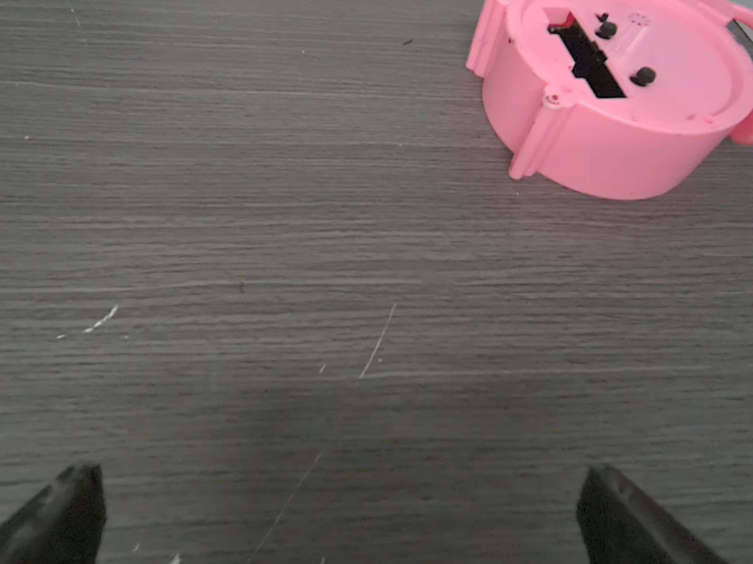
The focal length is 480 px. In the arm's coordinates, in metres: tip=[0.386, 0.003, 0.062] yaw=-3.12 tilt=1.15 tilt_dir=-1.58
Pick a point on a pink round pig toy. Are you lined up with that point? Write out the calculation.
Pink round pig toy: pixel (625, 84)
Where the gripper would land if lowered vertically: (373, 530)
Offset right in the image ≈ 0.096 m
Offset up in the image ≈ 0.135 m
Image right, in the arm's axes = (cos(yaw), sin(yaw)) = (cos(-3.12), sin(-3.12)) = (-1.000, -0.022)
Image up, in the arm's axes = (-sin(yaw), cos(yaw)) = (0.022, -1.000)
Move = offset right × image right + offset up × image up = 0.096 × (-1.000, -0.022) + 0.135 × (0.022, -1.000) = (-0.093, -0.137) m
New position = tip + move = (0.386, 0.003) + (-0.093, -0.137) = (0.293, -0.134) m
Length of the move = √((-0.093)² + (-0.137)²) = 0.166 m
Lined up (within 0.02 m)? 0.166 ≥ 0.02, so no
